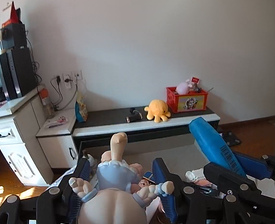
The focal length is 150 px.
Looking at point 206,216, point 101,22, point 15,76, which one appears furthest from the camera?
point 101,22

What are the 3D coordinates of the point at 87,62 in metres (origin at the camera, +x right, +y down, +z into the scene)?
(-0.402, -0.417, 1.156)

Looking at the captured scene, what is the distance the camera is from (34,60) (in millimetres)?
1040

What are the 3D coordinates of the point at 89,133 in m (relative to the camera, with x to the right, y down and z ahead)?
(-0.329, 0.147, 1.003)

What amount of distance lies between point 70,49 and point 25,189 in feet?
4.18

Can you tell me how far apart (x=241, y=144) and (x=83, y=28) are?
195.9 centimetres

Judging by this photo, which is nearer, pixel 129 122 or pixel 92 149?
pixel 92 149

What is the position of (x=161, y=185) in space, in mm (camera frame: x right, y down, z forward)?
(15, 42, 78)

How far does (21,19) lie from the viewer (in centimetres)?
84.9

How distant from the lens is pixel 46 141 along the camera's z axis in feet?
3.13

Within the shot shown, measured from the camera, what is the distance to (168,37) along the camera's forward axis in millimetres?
1179

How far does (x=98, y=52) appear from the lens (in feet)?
3.73

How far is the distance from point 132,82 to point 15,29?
1.08 metres

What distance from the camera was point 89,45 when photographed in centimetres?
110.0

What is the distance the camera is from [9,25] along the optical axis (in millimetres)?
653

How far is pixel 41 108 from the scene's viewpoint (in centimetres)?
105.8

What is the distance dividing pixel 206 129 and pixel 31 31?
145.4 cm

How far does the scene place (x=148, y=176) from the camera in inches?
10.36

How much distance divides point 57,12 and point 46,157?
123.6cm

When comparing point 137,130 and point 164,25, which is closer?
point 137,130

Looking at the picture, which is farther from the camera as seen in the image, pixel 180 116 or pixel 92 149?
pixel 180 116

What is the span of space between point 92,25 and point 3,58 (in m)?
0.73

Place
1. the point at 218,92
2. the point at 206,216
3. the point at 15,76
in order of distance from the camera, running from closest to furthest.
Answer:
the point at 206,216 → the point at 15,76 → the point at 218,92
